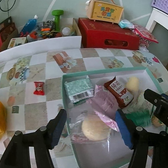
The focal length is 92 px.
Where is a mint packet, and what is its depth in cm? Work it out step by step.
Position in the image: (78, 89)
Edge pixels: (66, 93), (92, 85)
Span in pixels = √((92 − 66)² + (93 − 85)²) = 27 px
True span ≈ 6.1 cm
Distance from the camera = focal length × true span ÷ span in pixels = 92 × 6.1 ÷ 27 = 20.8 cm
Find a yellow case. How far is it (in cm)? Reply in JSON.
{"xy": [104, 13], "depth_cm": 41.1}
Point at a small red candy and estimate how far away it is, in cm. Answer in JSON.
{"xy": [39, 88], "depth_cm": 20.2}
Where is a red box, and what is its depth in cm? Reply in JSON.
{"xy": [108, 35], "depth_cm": 39.5}
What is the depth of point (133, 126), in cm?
7.7
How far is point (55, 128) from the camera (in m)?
0.07
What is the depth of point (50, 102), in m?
0.20
